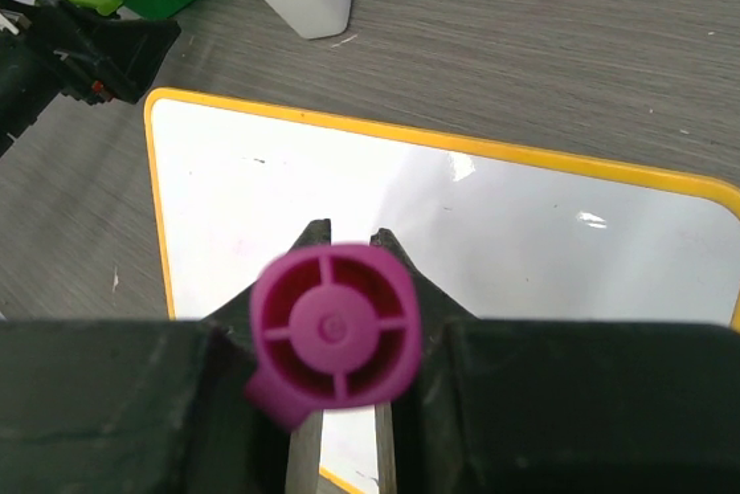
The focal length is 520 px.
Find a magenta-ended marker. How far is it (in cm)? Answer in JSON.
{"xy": [335, 309], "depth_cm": 5.6}
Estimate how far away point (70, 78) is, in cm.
39.7
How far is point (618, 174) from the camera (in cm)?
16.2
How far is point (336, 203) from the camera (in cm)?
23.1
